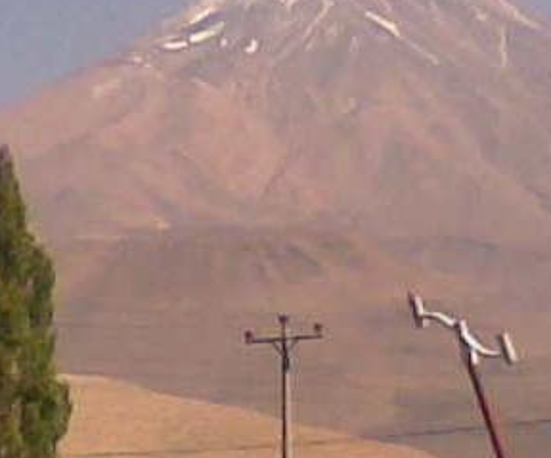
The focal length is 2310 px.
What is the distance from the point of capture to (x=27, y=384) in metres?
62.2

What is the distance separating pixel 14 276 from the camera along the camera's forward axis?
208 feet

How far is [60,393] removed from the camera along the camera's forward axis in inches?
2471

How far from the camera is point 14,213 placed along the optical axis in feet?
209

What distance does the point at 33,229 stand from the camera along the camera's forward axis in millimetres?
64486

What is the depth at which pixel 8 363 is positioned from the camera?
6240 cm

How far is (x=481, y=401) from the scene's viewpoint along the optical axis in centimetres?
2778

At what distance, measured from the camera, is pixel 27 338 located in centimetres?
6263

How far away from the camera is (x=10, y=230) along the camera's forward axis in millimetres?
63633
